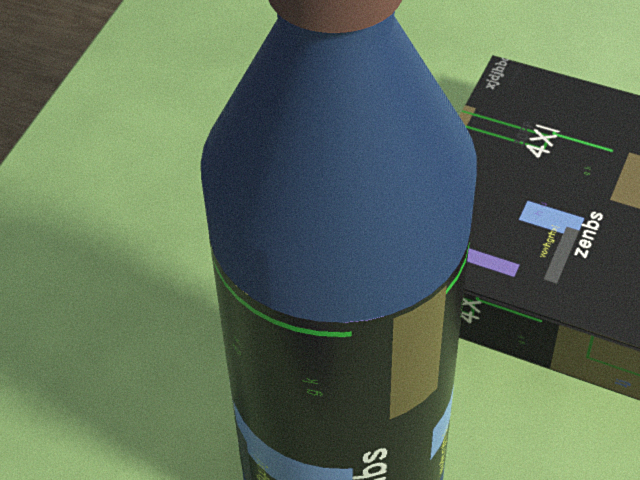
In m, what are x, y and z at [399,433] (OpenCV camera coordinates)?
(0.023, 0.055, 0.344)

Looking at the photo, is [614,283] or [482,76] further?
[482,76]

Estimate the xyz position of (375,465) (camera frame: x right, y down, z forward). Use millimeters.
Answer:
(16, 66, 352)

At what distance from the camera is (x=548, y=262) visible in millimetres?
439

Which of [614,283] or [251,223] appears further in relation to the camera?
[614,283]

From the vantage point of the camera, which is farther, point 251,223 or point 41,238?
point 41,238

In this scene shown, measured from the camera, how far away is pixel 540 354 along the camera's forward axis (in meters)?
0.44

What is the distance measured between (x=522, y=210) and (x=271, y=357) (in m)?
0.17

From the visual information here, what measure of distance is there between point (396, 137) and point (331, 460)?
11.5 centimetres

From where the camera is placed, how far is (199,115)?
534 mm

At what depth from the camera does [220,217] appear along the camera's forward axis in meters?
0.29

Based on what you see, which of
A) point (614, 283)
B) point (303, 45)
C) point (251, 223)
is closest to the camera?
point (303, 45)

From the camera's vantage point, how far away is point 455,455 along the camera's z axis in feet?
1.38

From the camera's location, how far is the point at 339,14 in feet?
0.82

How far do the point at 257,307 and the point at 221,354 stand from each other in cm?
15.0

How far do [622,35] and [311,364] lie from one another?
0.31 metres

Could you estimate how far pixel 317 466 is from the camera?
0.35m

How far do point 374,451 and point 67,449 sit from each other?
0.13 metres

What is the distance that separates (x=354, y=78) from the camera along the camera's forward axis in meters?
0.26

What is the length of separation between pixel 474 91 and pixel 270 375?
21.3cm

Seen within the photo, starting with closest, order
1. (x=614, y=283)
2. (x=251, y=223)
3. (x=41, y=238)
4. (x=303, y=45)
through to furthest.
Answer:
1. (x=303, y=45)
2. (x=251, y=223)
3. (x=614, y=283)
4. (x=41, y=238)

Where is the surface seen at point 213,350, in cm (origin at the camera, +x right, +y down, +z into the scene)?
(-4.0, 4.1, 45.2)

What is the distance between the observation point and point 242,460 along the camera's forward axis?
1.286 ft
